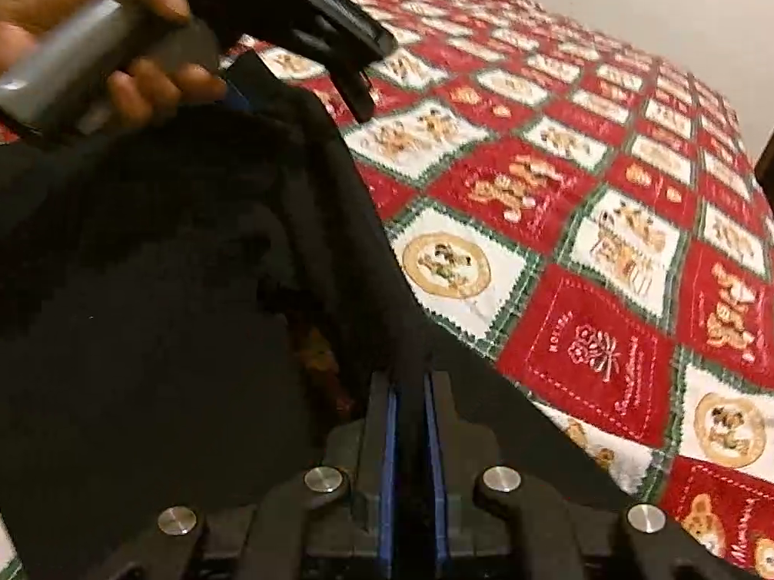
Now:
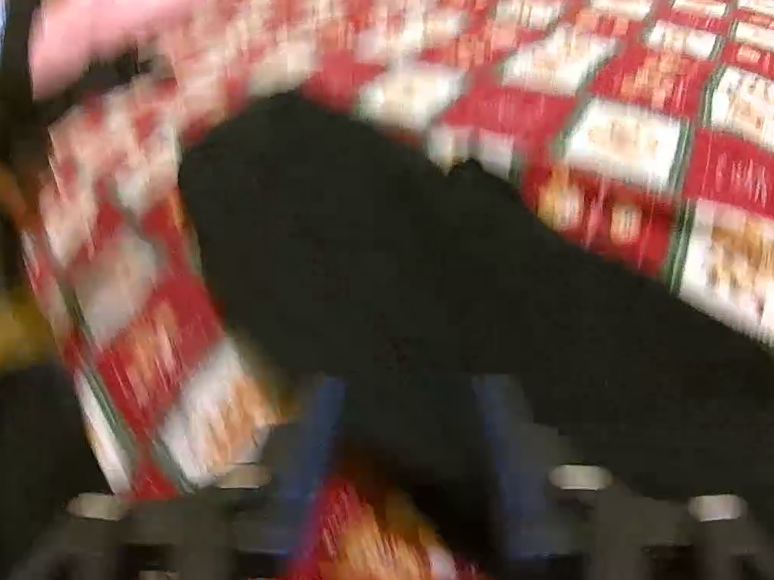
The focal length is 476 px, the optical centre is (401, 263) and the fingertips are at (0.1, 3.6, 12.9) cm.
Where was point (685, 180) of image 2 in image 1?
[509, 339]
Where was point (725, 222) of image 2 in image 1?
[547, 408]
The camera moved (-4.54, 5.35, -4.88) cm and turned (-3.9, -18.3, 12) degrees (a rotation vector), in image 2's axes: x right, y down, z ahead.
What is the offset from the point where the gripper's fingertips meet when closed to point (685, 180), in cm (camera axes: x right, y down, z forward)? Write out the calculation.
In image 1: (509, 339)
Lens distortion: too large to triangulate
Depth: about 24.7 cm
Right of the camera: about 17.1 cm
Down from the camera: about -5.0 cm
From the fingertips = (right, down, depth) - fingertips = (17.1, -5.0, 24.7) - (0.1, 3.6, 12.9) = (17.0, -8.6, 11.8) cm
Between the fingers? no
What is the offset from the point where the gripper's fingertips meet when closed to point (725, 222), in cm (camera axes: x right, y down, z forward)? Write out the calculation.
In image 1: (547, 408)
Lens distortion: too large to triangulate
Depth: about 21.0 cm
Right of the camera: about 17.2 cm
Down from the camera: about -2.2 cm
From the fingertips = (right, down, depth) - fingertips = (17.2, -2.2, 21.0) - (0.1, 3.6, 12.9) = (17.1, -5.8, 8.1) cm
Between the fingers? no
